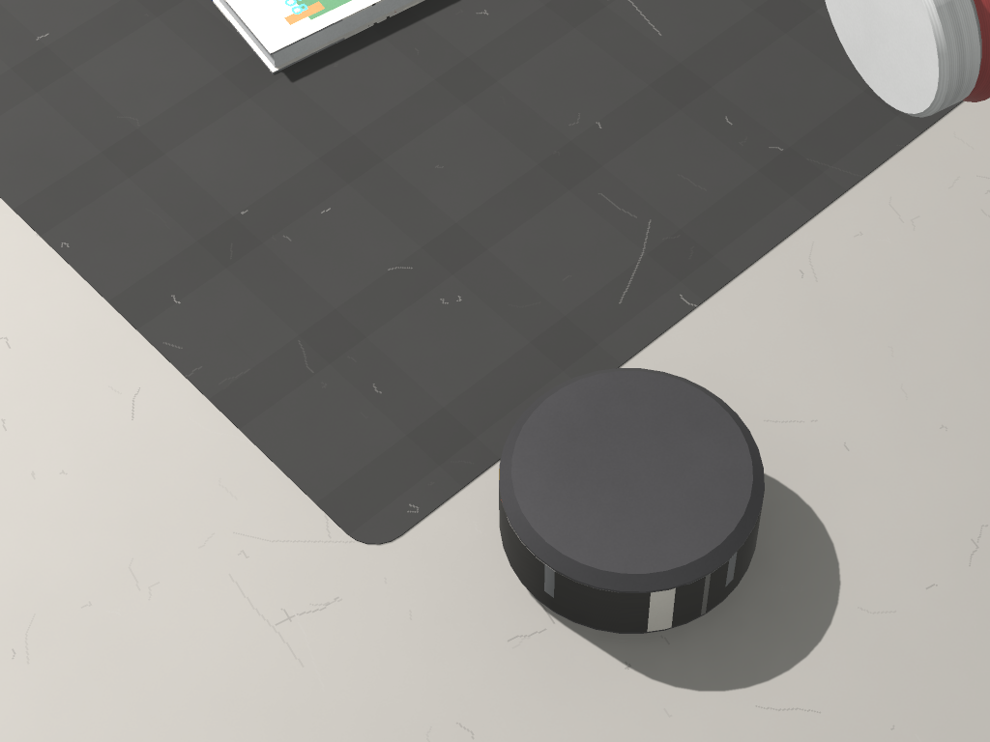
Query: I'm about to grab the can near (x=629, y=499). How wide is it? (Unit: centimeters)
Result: Roughly 8.3 cm.
